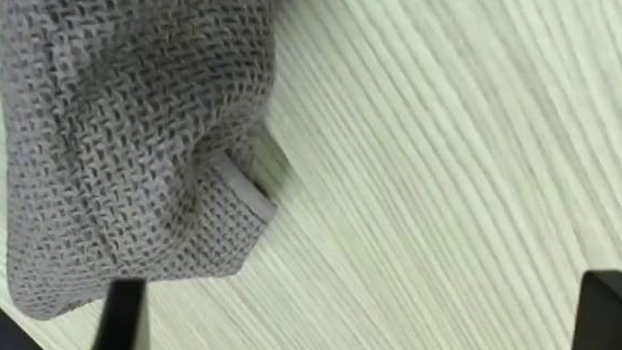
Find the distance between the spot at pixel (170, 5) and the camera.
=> Depth: 23 centimetres.
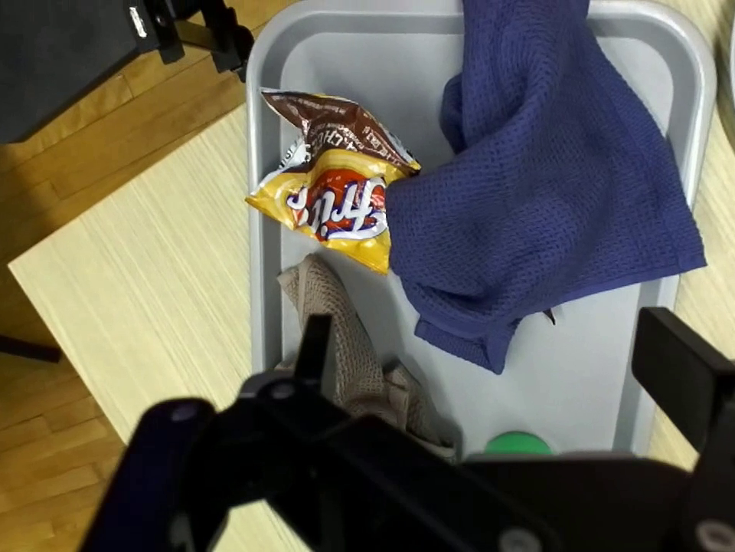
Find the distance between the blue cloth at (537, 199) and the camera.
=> Depth: 33 centimetres.
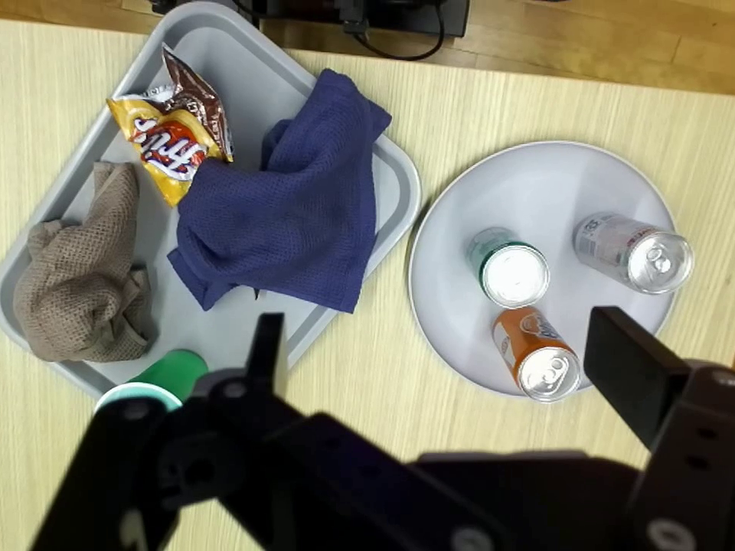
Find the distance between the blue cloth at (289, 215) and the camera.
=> Depth: 50 centimetres.
